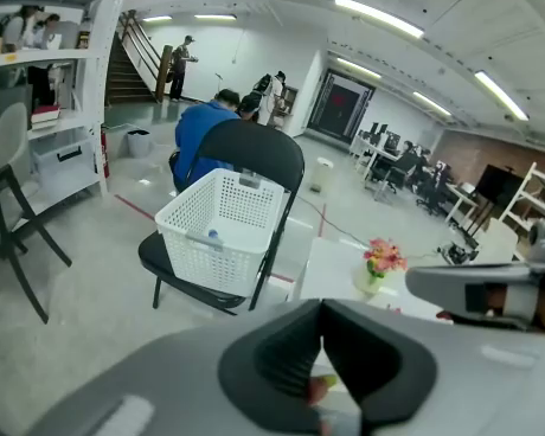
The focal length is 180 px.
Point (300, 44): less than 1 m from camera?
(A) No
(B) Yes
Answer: A
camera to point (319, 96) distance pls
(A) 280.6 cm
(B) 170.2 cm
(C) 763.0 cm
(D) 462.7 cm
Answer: D
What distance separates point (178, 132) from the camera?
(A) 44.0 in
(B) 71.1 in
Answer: A
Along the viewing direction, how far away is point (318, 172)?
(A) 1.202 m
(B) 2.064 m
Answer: B
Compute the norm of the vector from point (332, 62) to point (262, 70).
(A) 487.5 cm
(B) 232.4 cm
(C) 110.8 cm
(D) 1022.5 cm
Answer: B
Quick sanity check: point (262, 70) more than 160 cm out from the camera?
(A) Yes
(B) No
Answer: A
